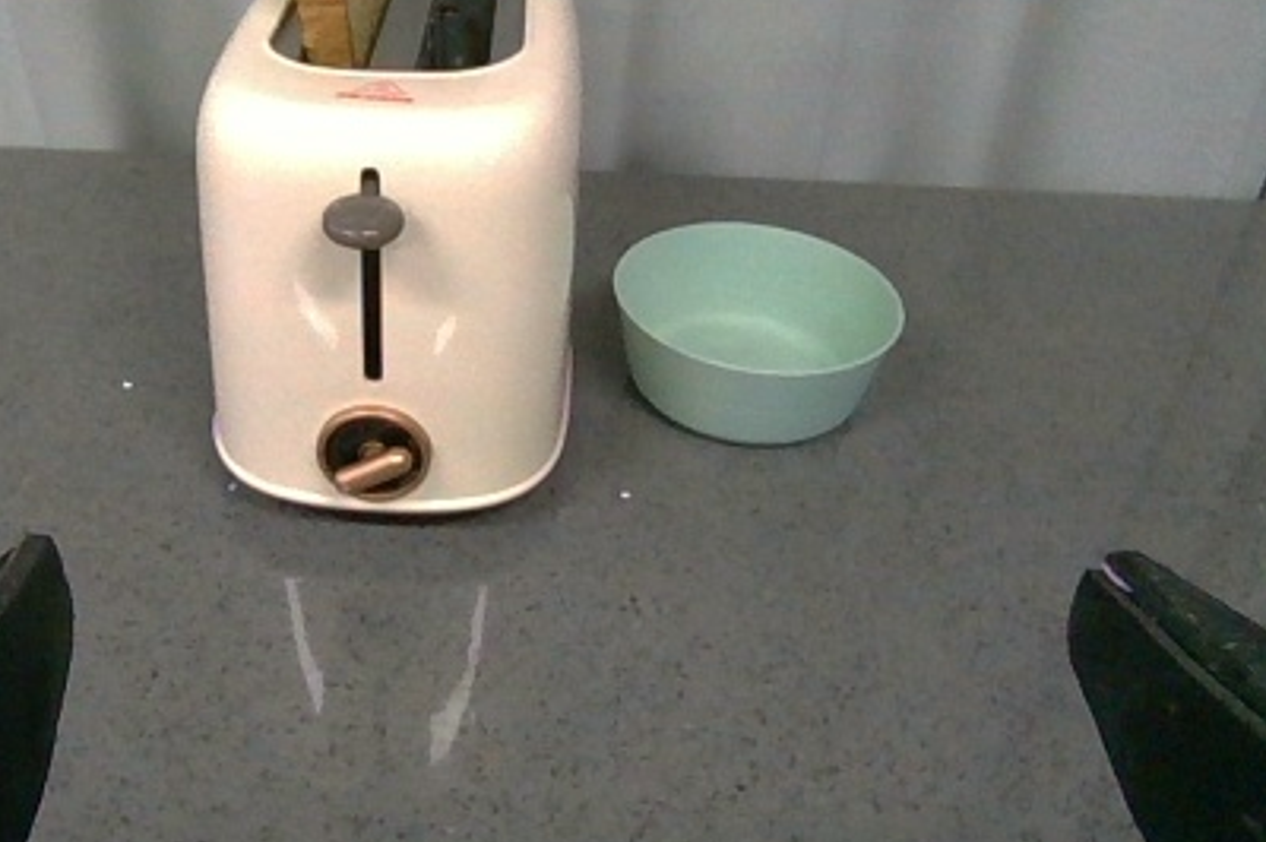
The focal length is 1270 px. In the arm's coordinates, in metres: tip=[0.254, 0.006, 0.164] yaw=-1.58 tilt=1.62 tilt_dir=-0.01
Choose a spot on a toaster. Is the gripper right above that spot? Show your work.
Toaster: at (387, 270)
Going straight down, the gripper lands: below the picture
Gap right in the picture: about -0.024 m
Gap up in the picture: about 0.281 m
Picture right, in the arm's axes = (cos(yaw), sin(yaw)) = (cos(-1.58), sin(-1.58)) = (-0.009, -1.000)
Picture up, in the arm's axes = (-sin(yaw), cos(yaw)) = (1.000, -0.009)
Move = gap right * picture right + gap up * picture up = -0.024 * (-0.009, -1.000) + 0.281 * (1.000, -0.009) = (0.281, 0.021) m
New position = tip + move = (0.254, 0.006) + (0.281, 0.021) = (0.535, 0.027) m
Distance to move = sqrt(0.281^2 + 0.021^2) = 0.282 m
Lined up (within 0.02 m)? 0.282 >= 0.02, so no
